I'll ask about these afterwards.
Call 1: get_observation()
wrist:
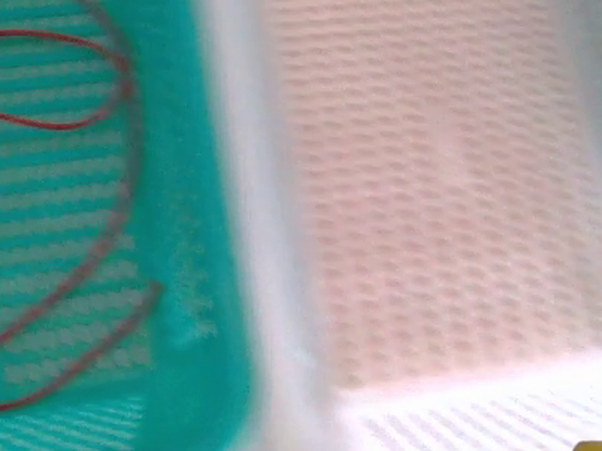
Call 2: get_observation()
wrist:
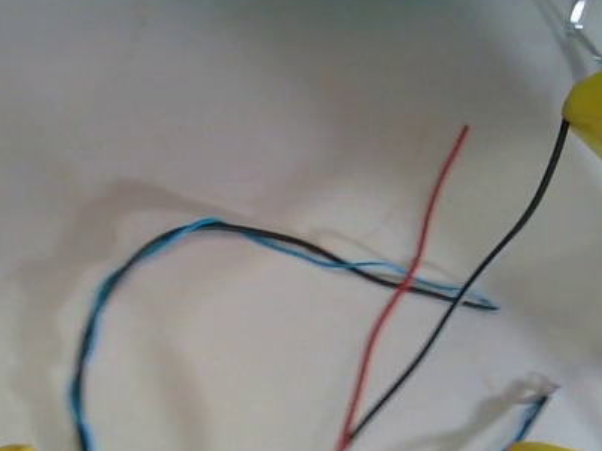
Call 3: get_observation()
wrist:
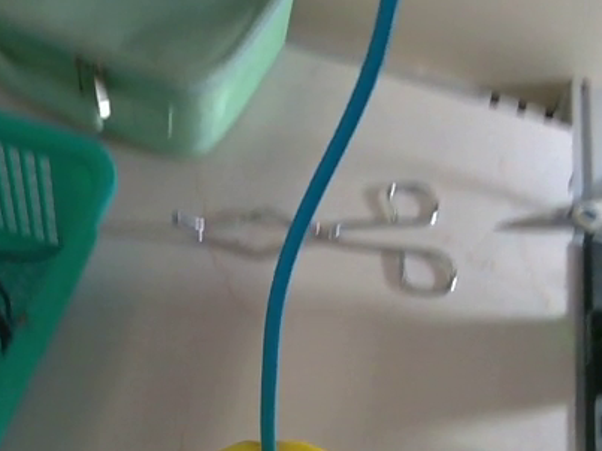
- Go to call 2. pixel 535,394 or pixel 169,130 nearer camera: Pixel 169,130.
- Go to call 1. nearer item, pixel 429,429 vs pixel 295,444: Pixel 295,444.
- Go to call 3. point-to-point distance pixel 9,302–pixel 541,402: 0.393 meters.
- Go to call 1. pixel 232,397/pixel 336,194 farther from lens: Pixel 336,194.
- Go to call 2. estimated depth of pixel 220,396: 0.247 meters.
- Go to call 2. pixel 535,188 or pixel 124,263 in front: Pixel 124,263.
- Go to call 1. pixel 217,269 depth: 0.209 meters.
